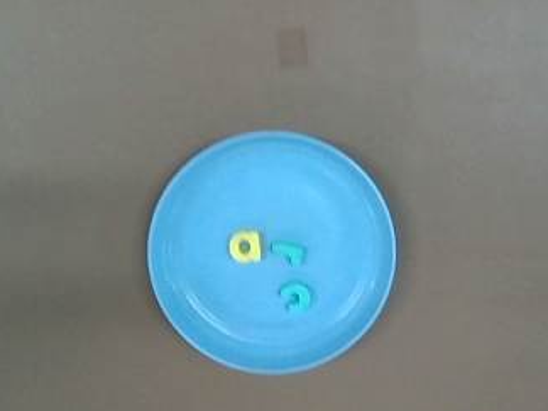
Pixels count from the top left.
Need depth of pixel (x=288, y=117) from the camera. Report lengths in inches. 21.0 in
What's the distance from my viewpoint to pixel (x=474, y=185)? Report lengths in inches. 21.3 in
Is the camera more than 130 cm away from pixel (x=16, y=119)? no
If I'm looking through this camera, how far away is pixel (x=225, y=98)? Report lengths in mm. 533 mm
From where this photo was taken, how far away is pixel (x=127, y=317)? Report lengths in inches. 22.2 in
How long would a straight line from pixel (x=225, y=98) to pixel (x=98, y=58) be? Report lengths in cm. 10.5 cm
